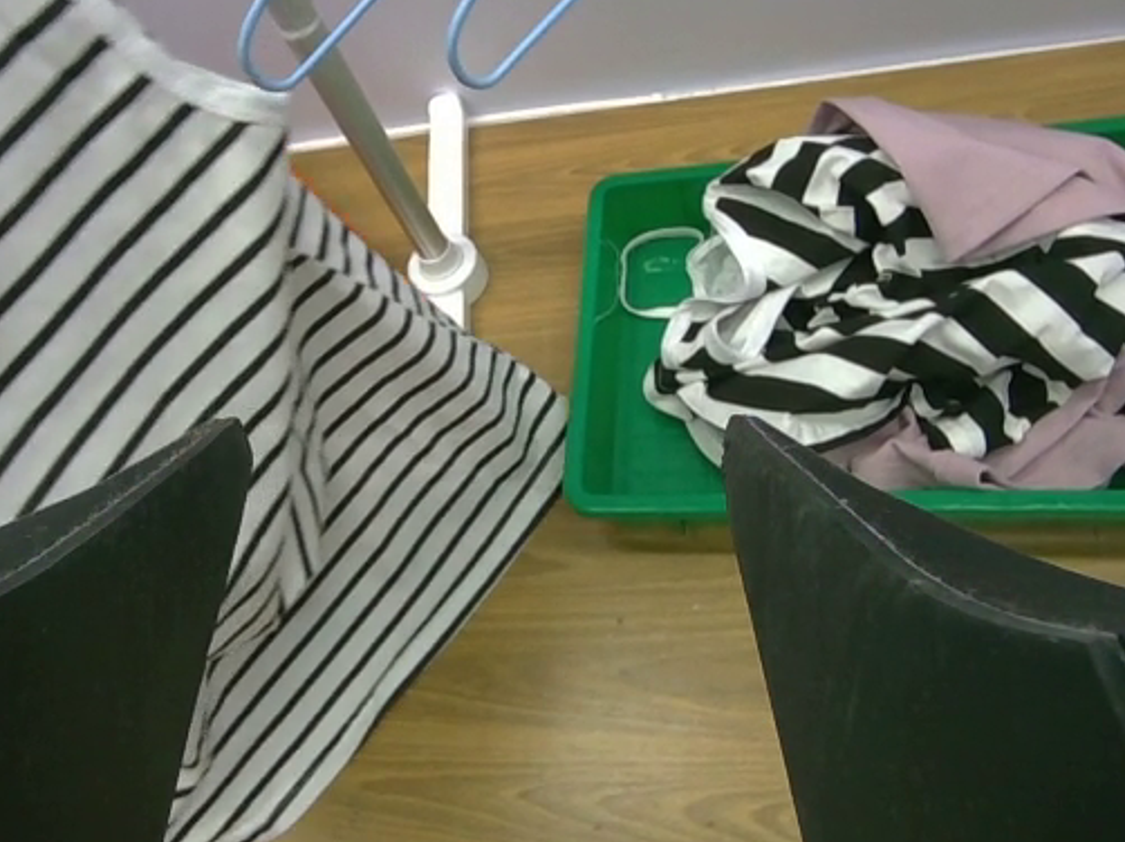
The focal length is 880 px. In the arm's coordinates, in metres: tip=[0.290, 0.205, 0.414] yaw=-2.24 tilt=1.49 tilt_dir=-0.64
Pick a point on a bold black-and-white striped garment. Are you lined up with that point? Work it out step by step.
Bold black-and-white striped garment: pixel (66, 258)
Spot straight below the gripper: (750, 777)
Gap right in the picture ≈ -0.172 m
Gap up in the picture ≈ 0.124 m
Picture right, in the arm's axes = (cos(yaw), sin(yaw)) = (cos(-2.24), sin(-2.24)) = (-0.620, -0.784)
Picture up, in the arm's axes = (-sin(yaw), cos(yaw)) = (0.784, -0.620)
Move = gap right · picture right + gap up · picture up = -0.172 · (-0.620, -0.784) + 0.124 · (0.784, -0.620) = (0.204, 0.058) m
New position = tip + move = (0.290, 0.205) + (0.204, 0.058) = (0.494, 0.263) m
Length of the move = √(0.204² + 0.058²) = 0.212 m
Lined up (within 0.02 m)? 0.212 ≥ 0.02, so no
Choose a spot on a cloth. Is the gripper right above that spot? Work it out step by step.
Cloth: pixel (1011, 330)
Spot straight below the gripper: (750, 777)
Gap right in the picture ≈ 0.170 m
Gap up in the picture ≈ 0.182 m
Picture right, in the arm's axes = (cos(yaw), sin(yaw)) = (cos(-2.24), sin(-2.24)) = (-0.620, -0.784)
Picture up, in the arm's axes = (-sin(yaw), cos(yaw)) = (0.784, -0.620)
Move = gap right · picture right + gap up · picture up = 0.170 · (-0.620, -0.784) + 0.182 · (0.784, -0.620) = (0.037, -0.246) m
New position = tip + move = (0.290, 0.205) + (0.037, -0.246) = (0.327, -0.041) m
Length of the move = √(0.037² + (-0.246)²) = 0.249 m
Lined up (within 0.02 m)? 0.249 ≥ 0.02, so no
